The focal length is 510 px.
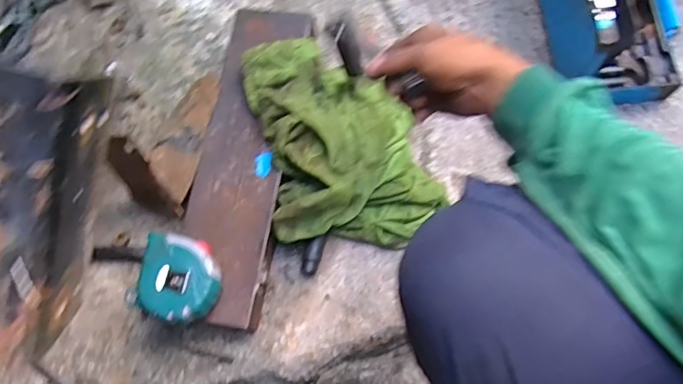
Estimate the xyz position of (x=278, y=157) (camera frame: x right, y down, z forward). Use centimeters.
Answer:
(-7.7, -4.3, 63.1)

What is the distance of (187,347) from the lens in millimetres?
627

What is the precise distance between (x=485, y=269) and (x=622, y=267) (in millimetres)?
92

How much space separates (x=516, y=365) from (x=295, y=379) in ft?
1.211

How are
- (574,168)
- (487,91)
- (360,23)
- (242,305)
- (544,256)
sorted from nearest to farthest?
1. (544,256)
2. (574,168)
3. (487,91)
4. (242,305)
5. (360,23)

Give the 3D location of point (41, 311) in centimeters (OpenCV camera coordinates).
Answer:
(-13.7, 5.5, 23.4)

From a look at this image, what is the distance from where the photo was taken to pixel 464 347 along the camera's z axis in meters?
0.329

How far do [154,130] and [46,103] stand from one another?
54.8 centimetres

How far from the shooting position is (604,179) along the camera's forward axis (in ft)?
1.181

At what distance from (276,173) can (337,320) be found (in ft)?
0.648

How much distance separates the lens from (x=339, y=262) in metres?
0.647

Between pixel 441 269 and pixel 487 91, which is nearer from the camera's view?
pixel 441 269

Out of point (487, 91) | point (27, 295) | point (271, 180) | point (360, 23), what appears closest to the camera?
point (27, 295)

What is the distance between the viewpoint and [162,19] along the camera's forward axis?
31.70 inches

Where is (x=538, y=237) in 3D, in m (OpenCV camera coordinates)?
(0.132, 0.031, 0.342)

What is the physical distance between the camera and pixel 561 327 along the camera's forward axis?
1.048ft

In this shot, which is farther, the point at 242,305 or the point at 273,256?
the point at 273,256

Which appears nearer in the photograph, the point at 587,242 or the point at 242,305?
the point at 587,242

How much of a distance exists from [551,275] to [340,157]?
0.338 meters

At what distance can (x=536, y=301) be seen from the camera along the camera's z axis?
324mm

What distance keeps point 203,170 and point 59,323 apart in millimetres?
412

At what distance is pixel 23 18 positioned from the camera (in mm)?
408

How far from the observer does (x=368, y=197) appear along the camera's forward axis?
2.091 feet
